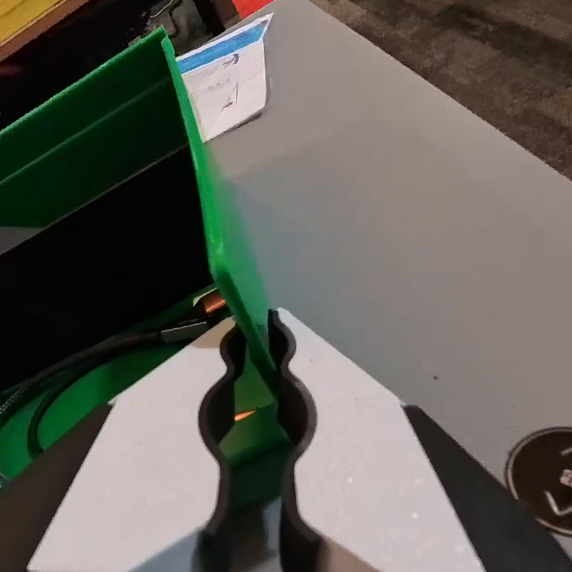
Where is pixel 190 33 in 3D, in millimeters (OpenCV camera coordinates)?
(-814, -2039, 4227)

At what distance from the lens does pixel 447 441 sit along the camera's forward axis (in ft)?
0.276

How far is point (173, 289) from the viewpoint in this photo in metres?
0.266

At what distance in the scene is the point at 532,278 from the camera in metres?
0.200

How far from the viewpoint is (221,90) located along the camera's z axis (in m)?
0.519

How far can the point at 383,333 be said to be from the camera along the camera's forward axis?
0.684 ft

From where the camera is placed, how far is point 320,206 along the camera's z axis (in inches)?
11.79

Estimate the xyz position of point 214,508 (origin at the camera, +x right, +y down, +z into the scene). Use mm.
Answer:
(-11, 35, 68)

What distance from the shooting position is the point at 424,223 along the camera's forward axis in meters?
0.250

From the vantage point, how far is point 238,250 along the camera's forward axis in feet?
0.523

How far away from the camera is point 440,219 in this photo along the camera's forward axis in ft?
0.811
